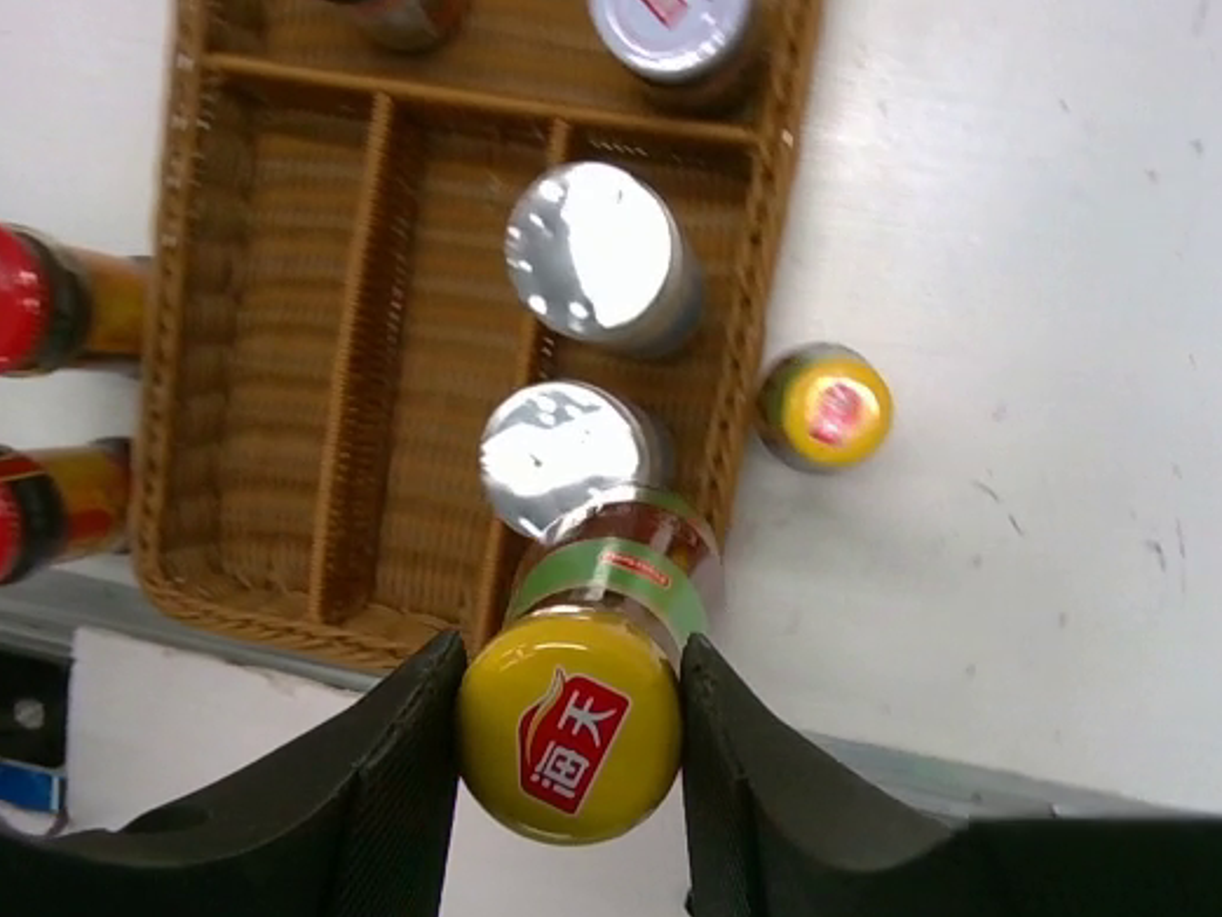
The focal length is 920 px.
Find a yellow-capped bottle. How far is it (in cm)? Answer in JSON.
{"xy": [568, 707], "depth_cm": 12.5}
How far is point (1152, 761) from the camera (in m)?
0.463
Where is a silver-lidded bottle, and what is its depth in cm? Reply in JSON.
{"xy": [603, 266], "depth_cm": 31.2}
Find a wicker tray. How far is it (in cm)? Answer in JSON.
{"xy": [343, 331], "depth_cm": 43.2}
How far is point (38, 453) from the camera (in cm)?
43.5
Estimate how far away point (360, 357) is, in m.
0.446
